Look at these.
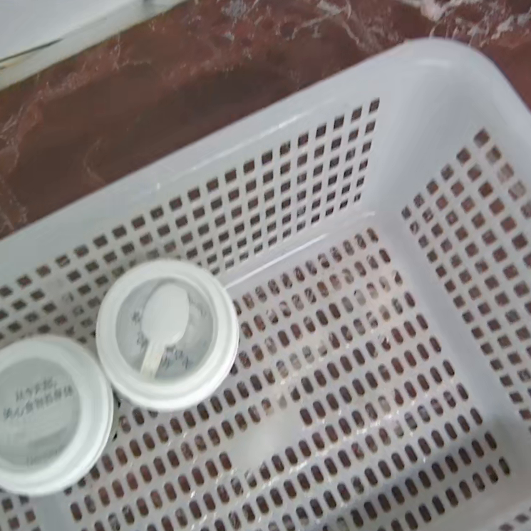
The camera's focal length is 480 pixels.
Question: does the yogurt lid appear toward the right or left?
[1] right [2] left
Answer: 2

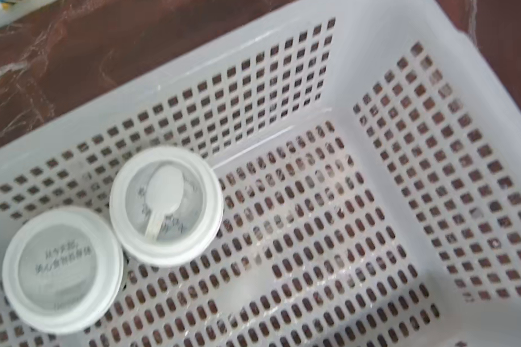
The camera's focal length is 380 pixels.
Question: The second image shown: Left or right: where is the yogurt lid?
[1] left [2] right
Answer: 1

